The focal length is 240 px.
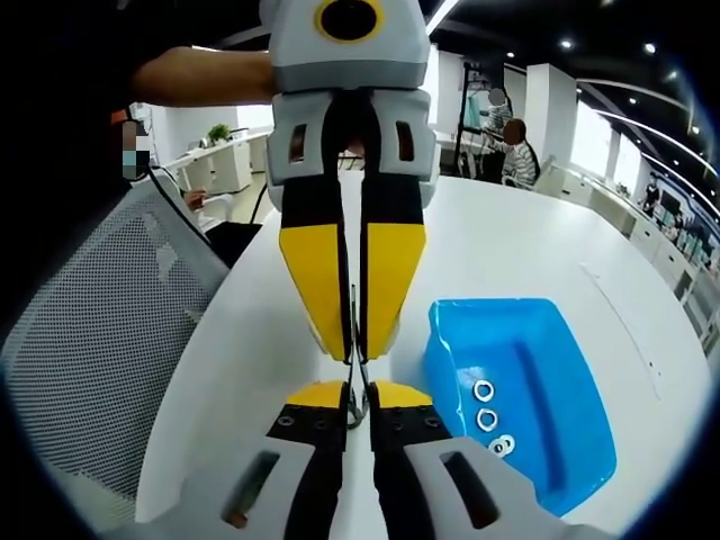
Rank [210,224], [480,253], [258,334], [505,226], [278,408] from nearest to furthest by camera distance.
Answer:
[278,408]
[258,334]
[480,253]
[505,226]
[210,224]

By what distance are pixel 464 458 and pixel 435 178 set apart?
100 millimetres

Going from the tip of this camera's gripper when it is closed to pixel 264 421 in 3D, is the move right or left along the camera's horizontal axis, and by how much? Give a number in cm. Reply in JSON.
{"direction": "left", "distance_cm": 7.4}

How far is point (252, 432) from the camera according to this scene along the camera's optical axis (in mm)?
129

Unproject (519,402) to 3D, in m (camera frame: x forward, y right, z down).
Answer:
(0.141, 0.127, 0.102)

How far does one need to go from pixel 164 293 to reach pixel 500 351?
1.121 ft

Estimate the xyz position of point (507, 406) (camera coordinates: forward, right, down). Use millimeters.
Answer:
(140, 115, 103)

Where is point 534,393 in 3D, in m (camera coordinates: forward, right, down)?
(0.143, 0.147, 0.100)

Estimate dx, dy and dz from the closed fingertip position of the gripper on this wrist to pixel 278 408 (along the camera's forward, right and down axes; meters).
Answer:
(0.022, -0.065, 0.036)

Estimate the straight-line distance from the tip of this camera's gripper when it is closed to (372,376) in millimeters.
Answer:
51

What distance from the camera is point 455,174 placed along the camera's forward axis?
195.5cm

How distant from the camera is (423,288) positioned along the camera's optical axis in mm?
254

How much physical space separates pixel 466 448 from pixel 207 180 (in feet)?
12.64

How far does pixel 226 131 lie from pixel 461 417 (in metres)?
4.02

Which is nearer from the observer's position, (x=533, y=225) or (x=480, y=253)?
(x=480, y=253)

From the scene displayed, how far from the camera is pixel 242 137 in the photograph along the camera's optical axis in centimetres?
306.0

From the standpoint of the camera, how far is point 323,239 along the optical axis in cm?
7.8

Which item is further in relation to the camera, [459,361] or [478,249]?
[478,249]

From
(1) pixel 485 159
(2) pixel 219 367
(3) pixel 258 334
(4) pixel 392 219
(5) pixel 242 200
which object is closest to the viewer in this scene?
(4) pixel 392 219

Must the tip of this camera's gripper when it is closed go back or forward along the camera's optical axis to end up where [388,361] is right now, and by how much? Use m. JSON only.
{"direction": "forward", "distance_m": 0.059}

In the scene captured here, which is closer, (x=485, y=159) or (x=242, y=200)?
(x=485, y=159)

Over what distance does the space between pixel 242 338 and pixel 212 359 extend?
0.121 ft

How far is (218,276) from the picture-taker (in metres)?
0.26

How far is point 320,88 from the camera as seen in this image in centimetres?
9.2

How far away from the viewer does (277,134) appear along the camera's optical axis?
0.09 metres

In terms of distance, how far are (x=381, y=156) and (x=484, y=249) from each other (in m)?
0.29

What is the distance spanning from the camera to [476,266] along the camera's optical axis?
0.29 meters
